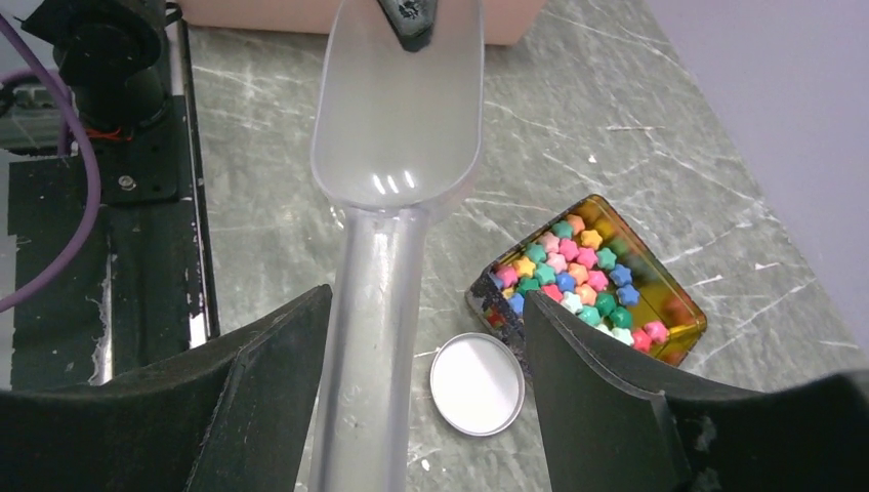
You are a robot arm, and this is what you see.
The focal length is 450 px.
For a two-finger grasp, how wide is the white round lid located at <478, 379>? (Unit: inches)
3.3 inches.
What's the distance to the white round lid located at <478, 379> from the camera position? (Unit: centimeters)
38.8 centimeters.
